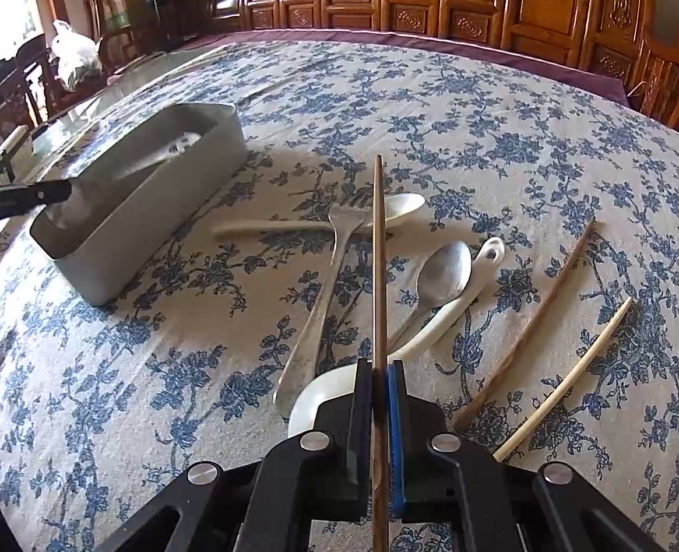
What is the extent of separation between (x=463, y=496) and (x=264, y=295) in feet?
0.594

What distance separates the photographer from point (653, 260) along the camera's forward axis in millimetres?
203

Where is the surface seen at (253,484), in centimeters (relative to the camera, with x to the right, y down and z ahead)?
(-1.9, 4.3, 6.5)

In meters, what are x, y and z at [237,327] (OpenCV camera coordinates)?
(-0.062, 0.031, 0.209)

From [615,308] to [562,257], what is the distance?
53 mm

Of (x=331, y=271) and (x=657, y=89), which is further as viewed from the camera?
(x=657, y=89)

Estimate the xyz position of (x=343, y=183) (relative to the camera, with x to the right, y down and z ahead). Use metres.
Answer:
(0.002, -0.075, 0.287)

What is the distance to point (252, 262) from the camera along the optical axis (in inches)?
9.49

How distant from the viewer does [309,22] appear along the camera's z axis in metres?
1.200

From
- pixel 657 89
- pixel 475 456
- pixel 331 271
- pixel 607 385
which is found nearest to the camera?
pixel 475 456

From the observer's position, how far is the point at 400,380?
0.344ft

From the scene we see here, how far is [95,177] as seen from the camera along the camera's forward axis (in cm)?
28.4

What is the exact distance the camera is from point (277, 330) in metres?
0.205

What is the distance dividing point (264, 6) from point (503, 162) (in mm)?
1542

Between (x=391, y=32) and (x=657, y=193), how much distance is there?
110.0 centimetres

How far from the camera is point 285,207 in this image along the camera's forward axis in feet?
0.900

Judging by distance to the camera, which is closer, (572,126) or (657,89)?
(572,126)

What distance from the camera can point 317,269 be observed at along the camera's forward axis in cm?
23.1

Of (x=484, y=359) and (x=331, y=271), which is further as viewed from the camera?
(x=331, y=271)

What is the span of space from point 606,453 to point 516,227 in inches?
6.58

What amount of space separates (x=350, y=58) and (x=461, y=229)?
0.429 metres

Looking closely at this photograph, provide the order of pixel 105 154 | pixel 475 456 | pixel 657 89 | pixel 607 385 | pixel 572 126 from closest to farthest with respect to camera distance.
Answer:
pixel 475 456
pixel 607 385
pixel 105 154
pixel 572 126
pixel 657 89

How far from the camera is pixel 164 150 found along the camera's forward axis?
13.68 inches
